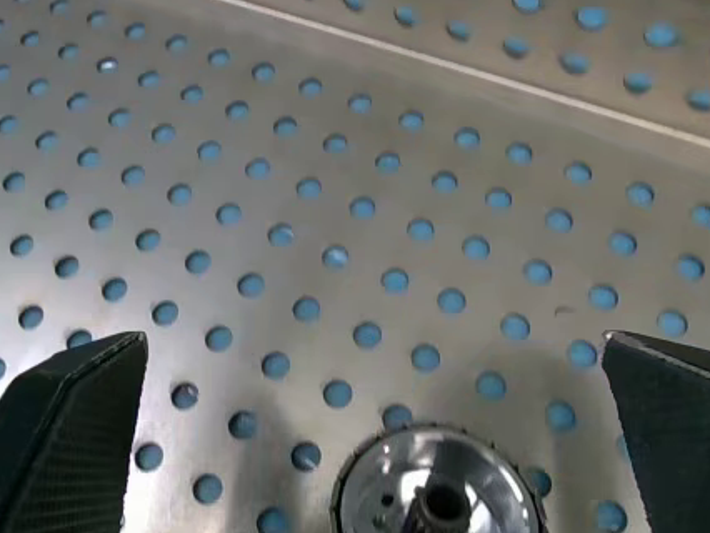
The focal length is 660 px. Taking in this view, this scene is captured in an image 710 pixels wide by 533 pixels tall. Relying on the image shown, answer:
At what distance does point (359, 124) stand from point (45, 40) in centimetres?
9.8

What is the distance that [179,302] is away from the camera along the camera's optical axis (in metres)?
0.152

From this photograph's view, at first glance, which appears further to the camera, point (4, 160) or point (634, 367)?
point (4, 160)

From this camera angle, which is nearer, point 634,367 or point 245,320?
point 634,367

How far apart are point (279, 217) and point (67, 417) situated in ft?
0.322

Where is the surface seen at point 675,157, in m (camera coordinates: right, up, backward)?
(0.077, 0.026, -0.167)

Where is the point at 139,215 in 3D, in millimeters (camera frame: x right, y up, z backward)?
(-55, 13, -162)

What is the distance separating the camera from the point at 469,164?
169mm

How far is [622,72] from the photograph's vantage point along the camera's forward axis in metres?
0.162

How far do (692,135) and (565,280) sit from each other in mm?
51

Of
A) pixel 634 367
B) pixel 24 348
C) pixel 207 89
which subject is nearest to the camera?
pixel 634 367

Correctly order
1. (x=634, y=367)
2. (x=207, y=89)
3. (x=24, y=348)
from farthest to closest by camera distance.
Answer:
(x=207, y=89) > (x=24, y=348) > (x=634, y=367)

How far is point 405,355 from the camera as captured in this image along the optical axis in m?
0.147

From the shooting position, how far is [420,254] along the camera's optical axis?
158 mm

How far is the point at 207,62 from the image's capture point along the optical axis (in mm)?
184

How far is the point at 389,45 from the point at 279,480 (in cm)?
11.7

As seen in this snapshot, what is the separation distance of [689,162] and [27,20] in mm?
188

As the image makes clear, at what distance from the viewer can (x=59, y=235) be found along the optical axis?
16.0 cm

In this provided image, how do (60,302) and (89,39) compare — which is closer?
(60,302)

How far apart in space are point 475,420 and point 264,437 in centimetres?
4.5

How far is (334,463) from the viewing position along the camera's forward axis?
0.443ft

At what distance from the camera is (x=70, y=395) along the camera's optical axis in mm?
71

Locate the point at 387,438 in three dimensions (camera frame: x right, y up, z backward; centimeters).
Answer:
(0.5, -3.0, -11.5)
